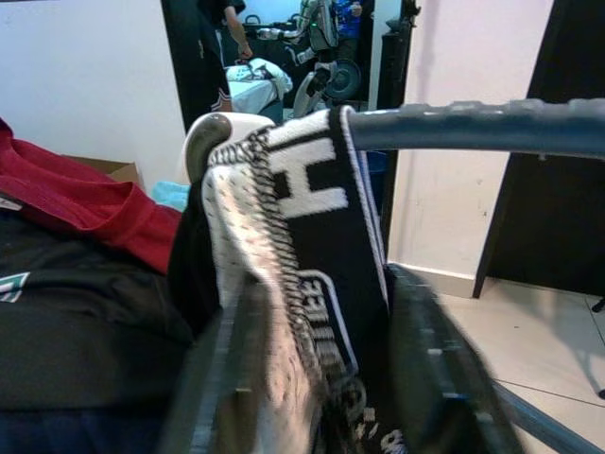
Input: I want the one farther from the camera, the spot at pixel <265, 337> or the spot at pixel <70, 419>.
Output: The spot at pixel <70, 419>
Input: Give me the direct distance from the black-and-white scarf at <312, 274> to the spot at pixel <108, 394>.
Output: 232 millimeters
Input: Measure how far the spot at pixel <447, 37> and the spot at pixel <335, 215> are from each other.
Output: 1081 millimeters
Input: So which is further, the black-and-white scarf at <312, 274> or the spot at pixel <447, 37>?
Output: The spot at pixel <447, 37>
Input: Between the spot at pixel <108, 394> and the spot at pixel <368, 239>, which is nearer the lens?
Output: The spot at pixel <368, 239>
